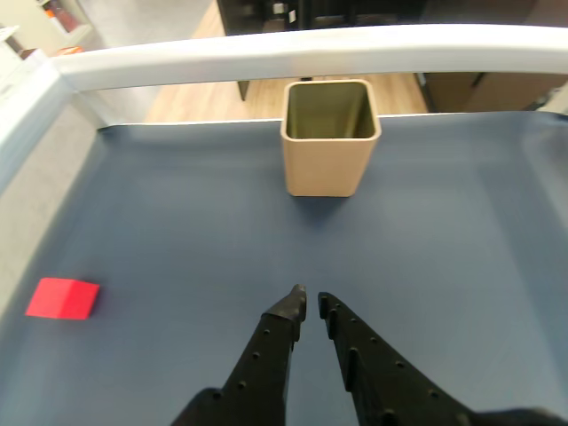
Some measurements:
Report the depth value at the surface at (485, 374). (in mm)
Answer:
183 millimeters
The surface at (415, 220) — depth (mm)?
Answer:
233 millimeters
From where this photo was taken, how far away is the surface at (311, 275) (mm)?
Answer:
223 millimeters
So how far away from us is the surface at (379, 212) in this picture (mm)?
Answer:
240 millimeters
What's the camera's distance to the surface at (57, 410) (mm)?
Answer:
196 millimeters
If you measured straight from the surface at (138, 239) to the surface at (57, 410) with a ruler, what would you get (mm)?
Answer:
171 millimeters
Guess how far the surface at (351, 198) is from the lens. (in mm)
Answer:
251 millimeters
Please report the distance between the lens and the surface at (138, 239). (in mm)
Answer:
251 millimeters
